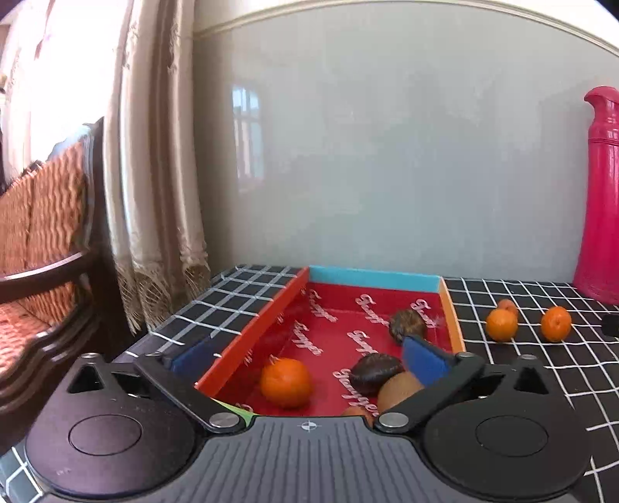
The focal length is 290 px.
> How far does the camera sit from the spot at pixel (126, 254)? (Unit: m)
about 0.494 m
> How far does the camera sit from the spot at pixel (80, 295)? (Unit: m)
about 0.530 m
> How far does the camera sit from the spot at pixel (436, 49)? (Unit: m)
about 0.372 m
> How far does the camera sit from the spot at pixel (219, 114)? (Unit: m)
about 0.532 m
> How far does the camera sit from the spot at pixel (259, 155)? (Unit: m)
about 0.536 m
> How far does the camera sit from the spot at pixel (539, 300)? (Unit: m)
about 0.350 m
